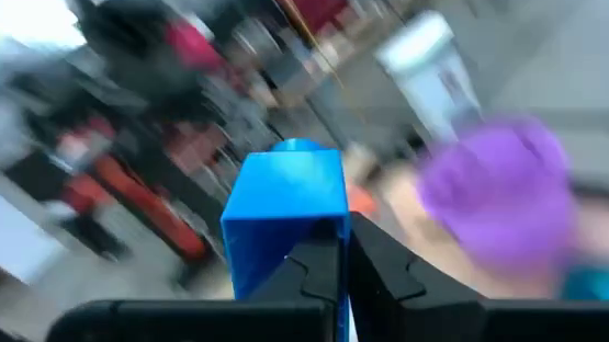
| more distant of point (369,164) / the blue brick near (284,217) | point (369,164) |
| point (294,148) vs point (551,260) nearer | point (294,148) |
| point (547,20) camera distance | 275.8 centimetres |
